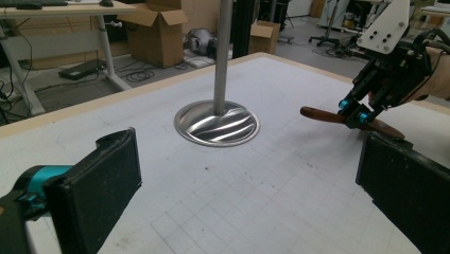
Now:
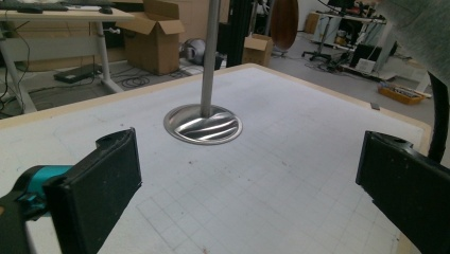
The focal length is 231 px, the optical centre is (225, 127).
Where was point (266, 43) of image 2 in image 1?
[272, 30]
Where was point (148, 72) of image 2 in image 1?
[152, 65]
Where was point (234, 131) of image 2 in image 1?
[251, 130]
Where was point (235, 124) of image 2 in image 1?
[250, 121]
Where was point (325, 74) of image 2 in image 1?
[333, 60]
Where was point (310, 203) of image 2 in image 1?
[345, 212]
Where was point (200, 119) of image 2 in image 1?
[212, 116]
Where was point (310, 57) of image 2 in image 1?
[317, 43]
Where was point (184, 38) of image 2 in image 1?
[187, 29]
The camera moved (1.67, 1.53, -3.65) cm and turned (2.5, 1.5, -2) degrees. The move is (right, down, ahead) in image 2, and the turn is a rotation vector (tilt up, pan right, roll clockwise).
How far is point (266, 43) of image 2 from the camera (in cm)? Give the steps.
Same point in image 1: (272, 30)
Lens distortion: small
With the camera's turn undone = (272, 30) rotated by (-2.5, -1.5, 2) degrees = (268, 44)
Disparity in x = 268 - 266 = 2 px, too small to triangulate
Depth ≈ 265.6 cm
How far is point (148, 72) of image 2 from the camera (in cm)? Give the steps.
Same point in image 1: (152, 65)
Lens distortion: small
With the camera's turn undone = (152, 65) rotated by (-2.5, -1.5, 2) degrees = (148, 73)
Disparity in y = 73 - 72 = 1 px, too small to triangulate
Depth ≈ 233.5 cm
